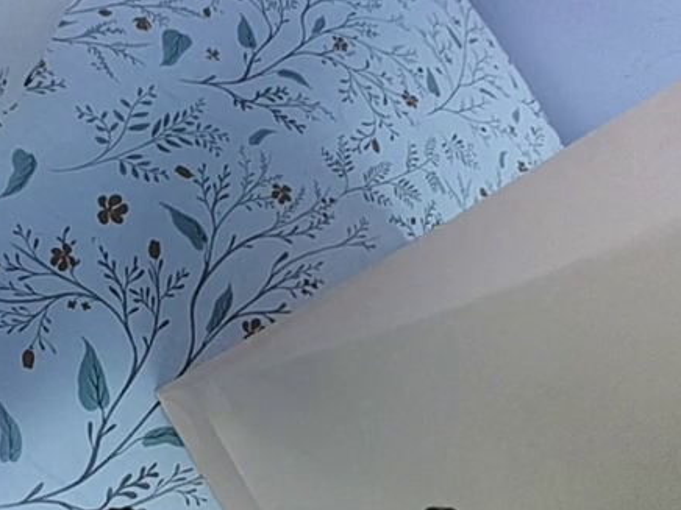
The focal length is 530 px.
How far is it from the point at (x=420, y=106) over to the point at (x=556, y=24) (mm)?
They're about 320 millimetres apart.
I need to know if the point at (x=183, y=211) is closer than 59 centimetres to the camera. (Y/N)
Y
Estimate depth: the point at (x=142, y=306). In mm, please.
That's 238 millimetres.
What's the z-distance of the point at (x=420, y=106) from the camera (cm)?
44.0 centimetres from the camera.
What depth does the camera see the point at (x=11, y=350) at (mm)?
192 millimetres, roughly.
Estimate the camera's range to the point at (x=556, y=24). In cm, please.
The camera is 60.7 centimetres from the point at (x=556, y=24).
